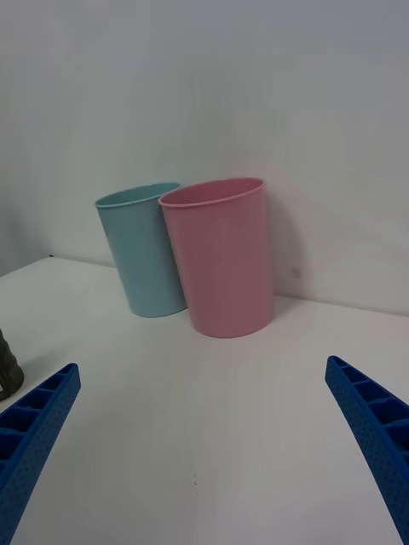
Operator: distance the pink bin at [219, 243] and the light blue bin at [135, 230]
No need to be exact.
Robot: Approximately 16 cm.
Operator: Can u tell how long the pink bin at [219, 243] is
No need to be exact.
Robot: Approximately 26 cm.
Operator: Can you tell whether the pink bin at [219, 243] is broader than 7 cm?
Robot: Yes.
